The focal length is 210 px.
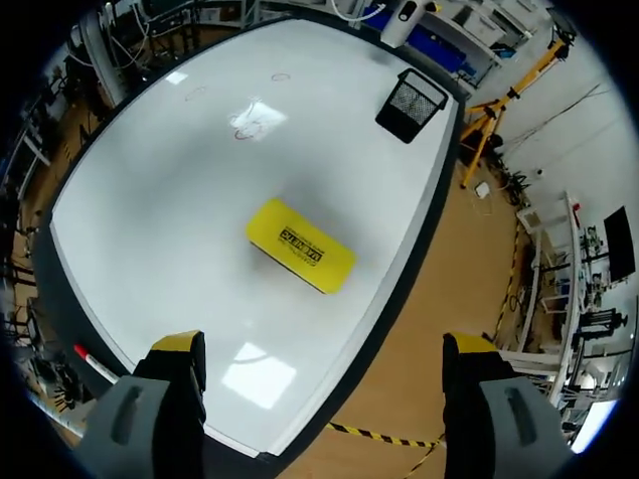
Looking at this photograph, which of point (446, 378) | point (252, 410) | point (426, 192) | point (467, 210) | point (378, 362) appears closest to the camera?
point (446, 378)

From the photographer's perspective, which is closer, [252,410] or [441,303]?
[252,410]

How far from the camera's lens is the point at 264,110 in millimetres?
271

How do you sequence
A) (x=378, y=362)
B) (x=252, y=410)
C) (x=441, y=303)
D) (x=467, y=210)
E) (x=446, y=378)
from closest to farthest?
1. (x=446, y=378)
2. (x=252, y=410)
3. (x=378, y=362)
4. (x=441, y=303)
5. (x=467, y=210)

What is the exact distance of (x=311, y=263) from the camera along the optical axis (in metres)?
0.202

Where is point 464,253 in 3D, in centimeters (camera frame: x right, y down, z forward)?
(101.8, 9.0, 124.1)

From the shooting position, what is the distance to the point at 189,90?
26.1 cm

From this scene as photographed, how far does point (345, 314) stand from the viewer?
221 mm

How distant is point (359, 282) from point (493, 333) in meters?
1.772

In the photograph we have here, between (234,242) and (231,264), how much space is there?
24mm

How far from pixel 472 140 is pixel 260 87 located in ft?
6.249

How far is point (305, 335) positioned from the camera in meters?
0.208

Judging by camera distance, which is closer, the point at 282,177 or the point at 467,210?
the point at 282,177

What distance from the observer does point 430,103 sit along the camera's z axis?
21.9 cm

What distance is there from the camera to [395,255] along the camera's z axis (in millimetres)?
251

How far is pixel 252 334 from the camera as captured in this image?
7.78 inches

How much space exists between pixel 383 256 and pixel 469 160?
1.856 m

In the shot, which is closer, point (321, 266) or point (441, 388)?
point (321, 266)

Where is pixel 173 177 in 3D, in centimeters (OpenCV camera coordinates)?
(-19.0, -8.1, 22.1)

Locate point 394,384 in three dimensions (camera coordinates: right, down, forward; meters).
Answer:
(0.426, 0.826, 0.944)

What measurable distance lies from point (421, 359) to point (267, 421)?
117.8cm

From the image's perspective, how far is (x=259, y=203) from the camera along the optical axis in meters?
0.234

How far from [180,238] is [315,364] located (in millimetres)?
206
